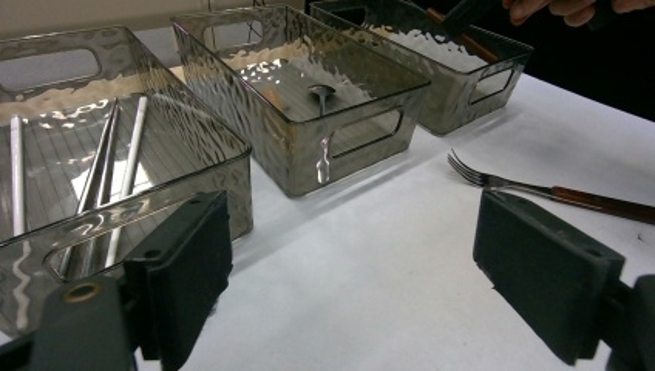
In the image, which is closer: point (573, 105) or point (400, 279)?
point (400, 279)

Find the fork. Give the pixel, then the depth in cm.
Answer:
(541, 189), 31.7 cm

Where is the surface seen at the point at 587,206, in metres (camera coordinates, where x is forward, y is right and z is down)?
(0.306, 0.240, 0.019)

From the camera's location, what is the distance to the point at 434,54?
50.9cm

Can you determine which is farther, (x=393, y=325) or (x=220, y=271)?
(x=393, y=325)

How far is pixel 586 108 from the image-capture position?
1.544 feet

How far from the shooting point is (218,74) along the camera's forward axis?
31.6cm

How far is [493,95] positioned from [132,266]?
432mm

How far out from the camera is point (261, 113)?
0.880 ft

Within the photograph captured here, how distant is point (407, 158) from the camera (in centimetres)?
34.6

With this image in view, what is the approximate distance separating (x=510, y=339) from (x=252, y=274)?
0.17 meters

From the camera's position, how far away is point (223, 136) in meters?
0.24

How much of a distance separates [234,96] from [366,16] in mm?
362

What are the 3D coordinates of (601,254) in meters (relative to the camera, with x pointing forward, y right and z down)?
(0.064, 0.053, 0.013)

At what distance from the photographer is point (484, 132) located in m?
0.40

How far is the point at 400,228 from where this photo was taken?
0.901 ft

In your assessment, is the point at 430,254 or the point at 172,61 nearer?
the point at 430,254

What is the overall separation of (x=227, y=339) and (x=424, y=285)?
13.5 cm
